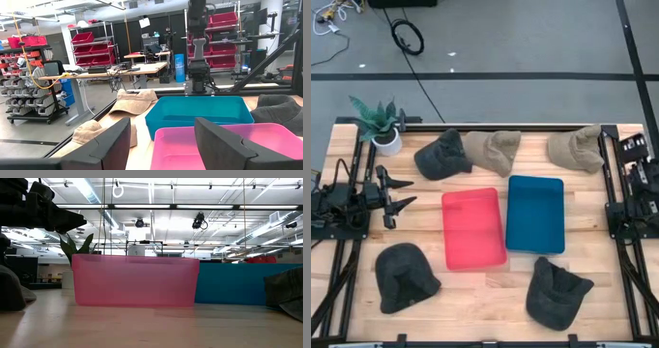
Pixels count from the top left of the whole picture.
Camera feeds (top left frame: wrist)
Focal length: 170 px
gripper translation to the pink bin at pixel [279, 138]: right by 25 centimeters; down by 14 centimeters; forward by 19 centimeters
